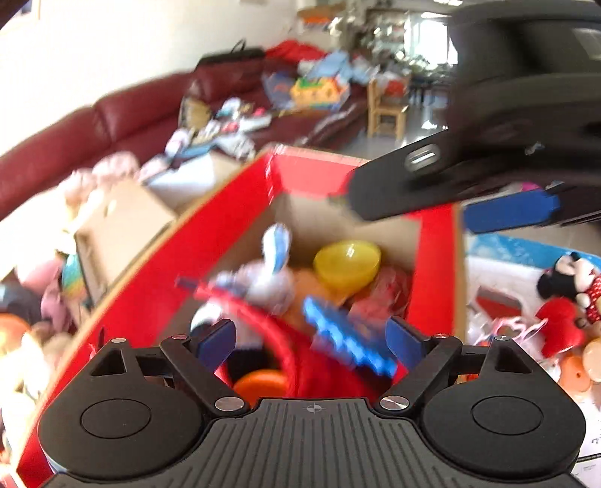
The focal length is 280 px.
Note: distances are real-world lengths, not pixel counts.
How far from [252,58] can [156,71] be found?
0.921m

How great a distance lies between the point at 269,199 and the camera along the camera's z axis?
0.420 metres

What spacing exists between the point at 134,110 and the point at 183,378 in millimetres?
1580

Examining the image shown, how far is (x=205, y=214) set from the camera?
31.3cm

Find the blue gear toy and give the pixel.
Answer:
(349, 347)

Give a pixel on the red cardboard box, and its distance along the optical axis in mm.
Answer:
[240,210], 368 mm

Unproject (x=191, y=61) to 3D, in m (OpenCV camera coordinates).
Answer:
(-0.854, -1.369, 1.493)

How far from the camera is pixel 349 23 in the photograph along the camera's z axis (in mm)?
3435

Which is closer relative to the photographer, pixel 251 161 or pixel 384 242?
pixel 251 161

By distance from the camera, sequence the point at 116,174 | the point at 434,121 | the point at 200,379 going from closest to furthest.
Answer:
1. the point at 200,379
2. the point at 116,174
3. the point at 434,121

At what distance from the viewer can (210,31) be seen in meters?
1.509

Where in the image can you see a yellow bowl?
(347, 262)

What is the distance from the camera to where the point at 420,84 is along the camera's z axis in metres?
3.724

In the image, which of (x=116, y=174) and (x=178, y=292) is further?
(x=116, y=174)

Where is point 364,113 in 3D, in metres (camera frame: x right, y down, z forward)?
(0.497, -1.350, 2.408)

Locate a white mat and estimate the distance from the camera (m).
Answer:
(526, 293), 0.451 m

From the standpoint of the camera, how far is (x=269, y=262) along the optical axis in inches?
11.97

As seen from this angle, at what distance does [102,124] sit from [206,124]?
0.613m

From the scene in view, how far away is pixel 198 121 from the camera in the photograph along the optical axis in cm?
138.0

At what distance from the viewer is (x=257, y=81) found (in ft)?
6.078

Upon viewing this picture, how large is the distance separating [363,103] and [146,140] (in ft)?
6.373
